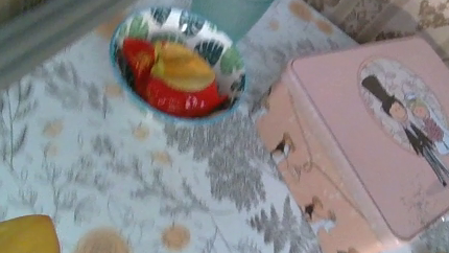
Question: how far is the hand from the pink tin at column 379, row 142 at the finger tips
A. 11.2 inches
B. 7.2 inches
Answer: A.

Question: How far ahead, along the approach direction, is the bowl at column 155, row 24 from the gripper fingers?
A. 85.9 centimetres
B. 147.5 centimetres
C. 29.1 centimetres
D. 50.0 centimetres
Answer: C.

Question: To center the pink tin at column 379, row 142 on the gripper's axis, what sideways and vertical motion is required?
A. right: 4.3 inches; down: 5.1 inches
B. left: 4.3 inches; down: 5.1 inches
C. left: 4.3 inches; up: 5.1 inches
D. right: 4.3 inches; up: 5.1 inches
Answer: A.

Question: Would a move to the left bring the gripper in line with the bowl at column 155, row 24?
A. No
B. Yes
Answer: B.

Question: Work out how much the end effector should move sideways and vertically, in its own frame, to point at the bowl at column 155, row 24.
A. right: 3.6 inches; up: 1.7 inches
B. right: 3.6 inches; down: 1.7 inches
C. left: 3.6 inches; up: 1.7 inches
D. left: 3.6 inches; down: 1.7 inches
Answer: D.

